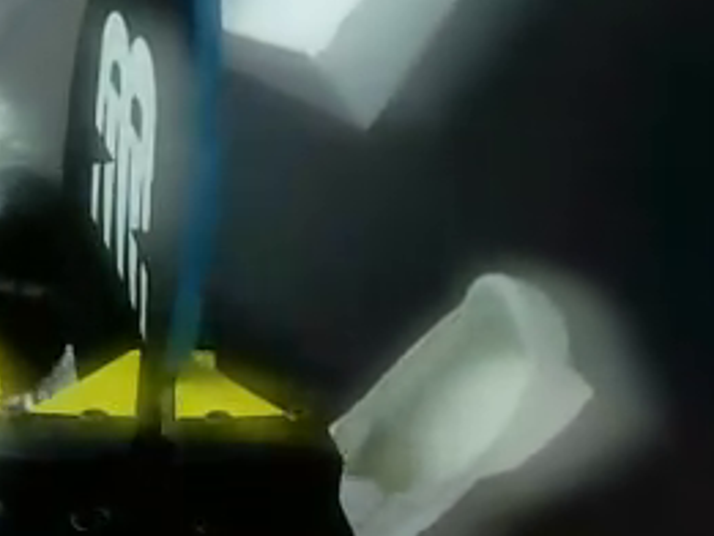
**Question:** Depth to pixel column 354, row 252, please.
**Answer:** 480 millimetres from the camera.

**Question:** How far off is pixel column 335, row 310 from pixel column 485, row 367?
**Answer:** Roughly 167 millimetres in a straight line.

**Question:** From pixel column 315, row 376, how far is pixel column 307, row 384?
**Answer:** Just about 9 millimetres.

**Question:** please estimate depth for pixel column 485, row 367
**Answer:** Roughly 327 millimetres from the viewpoint.

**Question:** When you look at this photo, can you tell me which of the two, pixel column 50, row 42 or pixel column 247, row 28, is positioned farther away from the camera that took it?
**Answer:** Pixel column 50, row 42.

